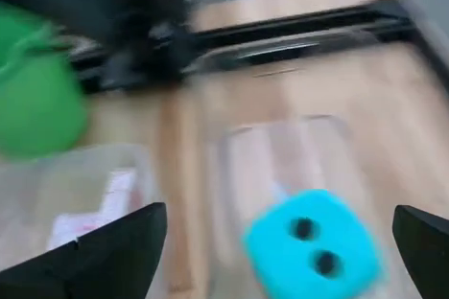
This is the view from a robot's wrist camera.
Which one are the fingertips closer to: the green plastic cup at 14,96 or the cyan foam die at 308,243?
the cyan foam die

